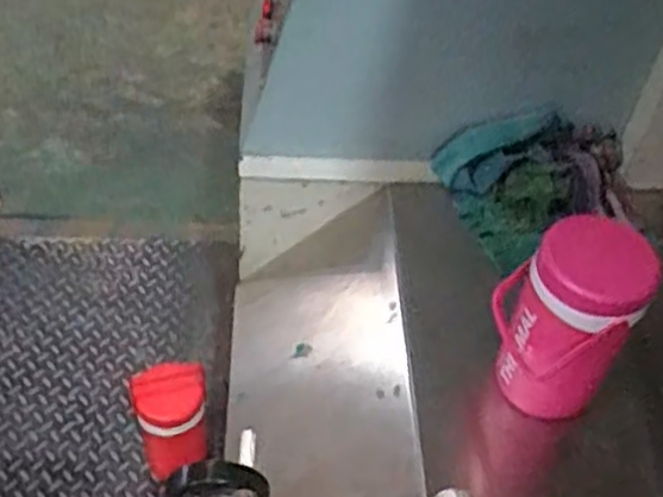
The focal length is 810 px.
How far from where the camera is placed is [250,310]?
4.593ft

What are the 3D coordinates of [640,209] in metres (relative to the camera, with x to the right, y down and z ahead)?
(0.467, -0.059, 1.243)

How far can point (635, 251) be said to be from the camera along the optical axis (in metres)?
0.822

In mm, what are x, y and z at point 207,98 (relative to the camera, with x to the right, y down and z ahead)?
(-433, -526, 2817)

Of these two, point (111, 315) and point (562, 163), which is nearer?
point (562, 163)

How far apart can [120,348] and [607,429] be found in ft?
3.623

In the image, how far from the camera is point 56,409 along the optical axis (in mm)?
1723

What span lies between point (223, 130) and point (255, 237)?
1.477m

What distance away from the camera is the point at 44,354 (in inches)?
72.41

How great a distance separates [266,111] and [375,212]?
233mm

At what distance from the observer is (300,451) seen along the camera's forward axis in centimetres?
108.5

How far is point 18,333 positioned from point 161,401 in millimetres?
626

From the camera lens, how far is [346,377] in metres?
1.105

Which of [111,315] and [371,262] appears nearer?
[371,262]

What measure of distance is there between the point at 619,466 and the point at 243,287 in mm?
684

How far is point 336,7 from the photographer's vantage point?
1104mm

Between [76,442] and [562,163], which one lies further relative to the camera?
[76,442]

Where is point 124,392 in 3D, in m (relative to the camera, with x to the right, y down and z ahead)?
(-0.451, 0.315, 1.750)

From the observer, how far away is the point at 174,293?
77.36 inches

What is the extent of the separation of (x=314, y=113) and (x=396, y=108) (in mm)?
128

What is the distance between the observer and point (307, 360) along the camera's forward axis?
3.909ft

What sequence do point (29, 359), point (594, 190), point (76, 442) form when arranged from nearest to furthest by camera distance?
1. point (594, 190)
2. point (76, 442)
3. point (29, 359)

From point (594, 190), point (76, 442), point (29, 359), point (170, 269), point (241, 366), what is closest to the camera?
point (594, 190)
